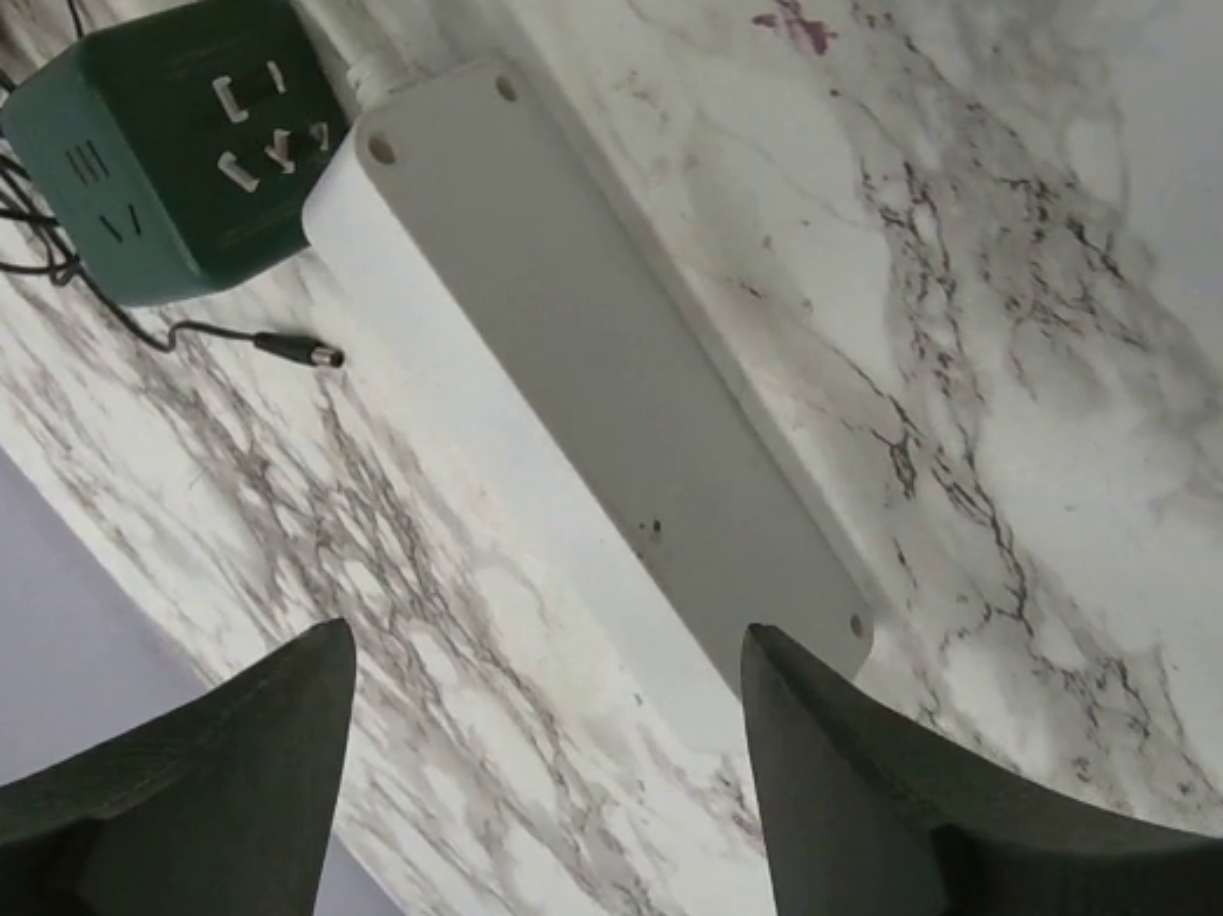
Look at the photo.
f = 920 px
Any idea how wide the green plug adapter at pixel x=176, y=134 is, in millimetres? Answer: About 76 mm across.
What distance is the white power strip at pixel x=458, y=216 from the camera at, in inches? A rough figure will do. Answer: About 7 in.
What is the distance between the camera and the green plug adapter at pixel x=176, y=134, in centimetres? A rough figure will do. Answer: 20 cm, roughly.
